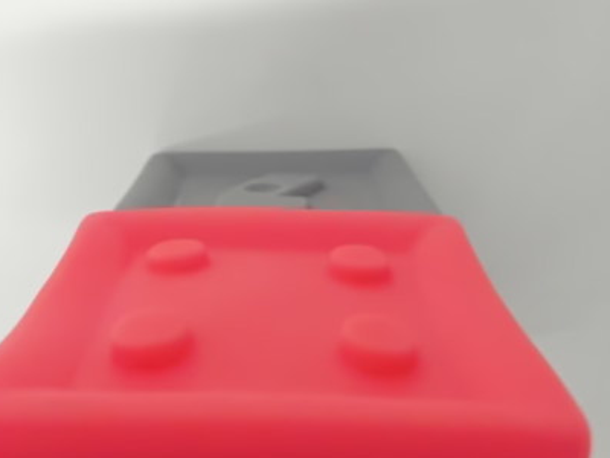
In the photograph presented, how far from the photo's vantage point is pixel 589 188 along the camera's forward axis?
17.2 cm

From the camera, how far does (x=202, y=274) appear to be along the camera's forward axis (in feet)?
0.309

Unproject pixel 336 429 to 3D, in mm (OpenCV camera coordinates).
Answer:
(3, 18, 70)

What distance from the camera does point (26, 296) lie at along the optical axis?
0.582ft

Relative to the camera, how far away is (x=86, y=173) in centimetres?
16.9

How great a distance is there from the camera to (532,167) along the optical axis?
0.557 ft

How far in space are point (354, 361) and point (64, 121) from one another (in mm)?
111

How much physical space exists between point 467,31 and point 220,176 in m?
0.060

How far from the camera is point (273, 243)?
10.3 centimetres

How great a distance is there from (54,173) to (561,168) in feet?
0.365

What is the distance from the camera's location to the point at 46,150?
16.7 cm

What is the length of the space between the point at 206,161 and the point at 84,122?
0.028 meters

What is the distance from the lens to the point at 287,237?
0.339ft

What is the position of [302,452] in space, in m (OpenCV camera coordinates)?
(0.000, 0.020, 0.070)

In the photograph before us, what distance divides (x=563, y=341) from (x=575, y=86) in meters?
0.059

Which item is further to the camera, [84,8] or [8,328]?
[8,328]

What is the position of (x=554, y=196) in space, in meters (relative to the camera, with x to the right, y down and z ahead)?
(0.055, -0.007, 0.172)

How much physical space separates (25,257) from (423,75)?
0.097m

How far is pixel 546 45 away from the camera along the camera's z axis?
0.162 m
